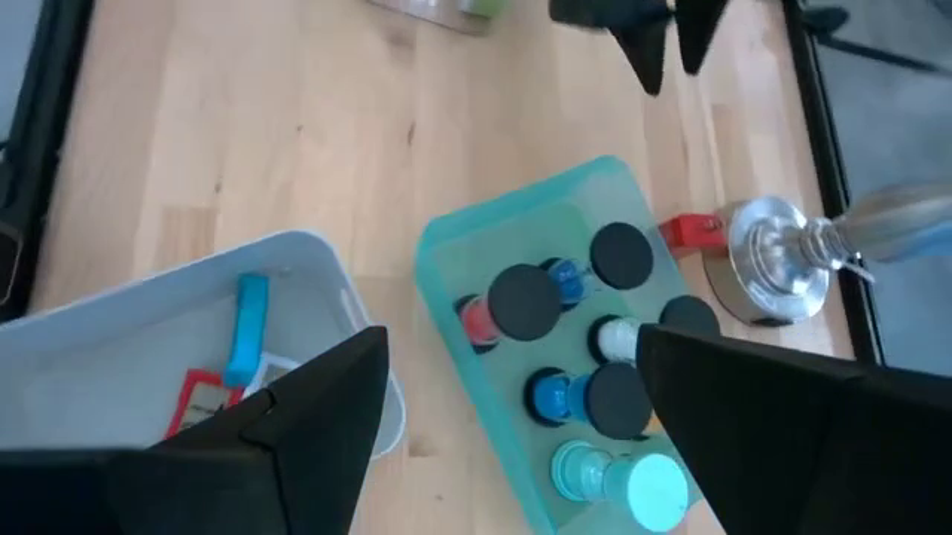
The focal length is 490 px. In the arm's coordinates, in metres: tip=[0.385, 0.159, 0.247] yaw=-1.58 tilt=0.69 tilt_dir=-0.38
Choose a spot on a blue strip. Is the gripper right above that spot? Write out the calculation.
Blue strip: at (247, 327)
Going straight down, the gripper lands at: (382, 385)
Gap right in the image ≈ -0.088 m
Gap up in the image ≈ 0.031 m
Image right, in the arm's axes = (cos(yaw), sin(yaw)) = (cos(-1.58), sin(-1.58)) = (-0.009, -1.000)
Image up, in the arm's axes = (-sin(yaw), cos(yaw)) = (1.000, -0.009)
Move = gap right * image right + gap up * image up = -0.088 * (-0.009, -1.000) + 0.031 * (1.000, -0.009) = (0.032, 0.088) m
Target = tip + move = (0.385, 0.159) + (0.032, 0.088) = (0.417, 0.247) m
Distance to move = sqrt(0.032^2 + 0.088^2) = 0.094 m
Lined up (within 0.02 m)? 0.094 >= 0.02, so no
